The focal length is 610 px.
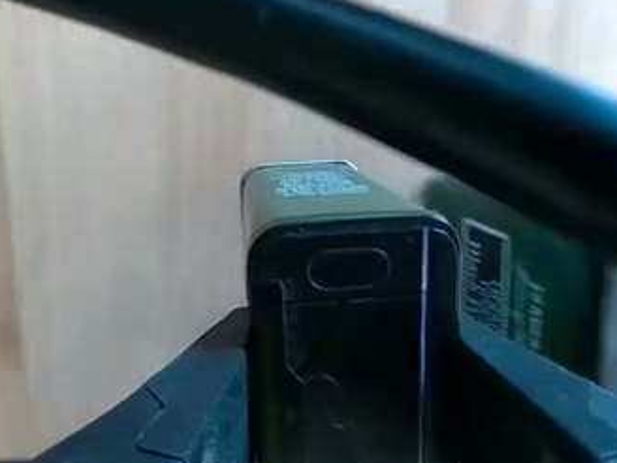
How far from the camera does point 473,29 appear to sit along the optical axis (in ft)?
0.60

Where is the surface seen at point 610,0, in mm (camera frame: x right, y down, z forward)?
(93, -71, 189)

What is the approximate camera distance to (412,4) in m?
0.18

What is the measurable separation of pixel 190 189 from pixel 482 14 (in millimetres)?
100

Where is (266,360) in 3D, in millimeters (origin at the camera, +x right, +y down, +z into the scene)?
(-6, 19, 88)

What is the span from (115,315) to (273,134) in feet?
0.23

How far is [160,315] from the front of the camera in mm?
180

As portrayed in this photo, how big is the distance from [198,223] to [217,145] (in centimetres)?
2.3

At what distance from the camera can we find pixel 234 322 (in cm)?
9.8

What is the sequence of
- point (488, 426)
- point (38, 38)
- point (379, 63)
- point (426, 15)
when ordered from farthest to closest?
point (426, 15) → point (38, 38) → point (488, 426) → point (379, 63)

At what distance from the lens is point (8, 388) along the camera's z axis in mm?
219

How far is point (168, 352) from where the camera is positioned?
0.18 m

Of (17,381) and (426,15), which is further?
(17,381)

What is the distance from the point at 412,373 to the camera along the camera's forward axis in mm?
90

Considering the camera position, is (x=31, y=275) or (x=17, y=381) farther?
(x=17, y=381)

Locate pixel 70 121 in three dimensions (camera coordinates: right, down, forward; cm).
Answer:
(-6.5, -3.0, 16.3)

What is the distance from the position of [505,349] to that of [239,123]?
108 millimetres

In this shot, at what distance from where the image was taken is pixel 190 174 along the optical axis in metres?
0.17

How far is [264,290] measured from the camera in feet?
0.28

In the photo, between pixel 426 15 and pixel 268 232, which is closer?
pixel 268 232

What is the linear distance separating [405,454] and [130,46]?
0.12 metres

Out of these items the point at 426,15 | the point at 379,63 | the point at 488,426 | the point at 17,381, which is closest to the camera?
the point at 379,63

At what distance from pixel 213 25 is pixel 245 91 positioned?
11.5 centimetres
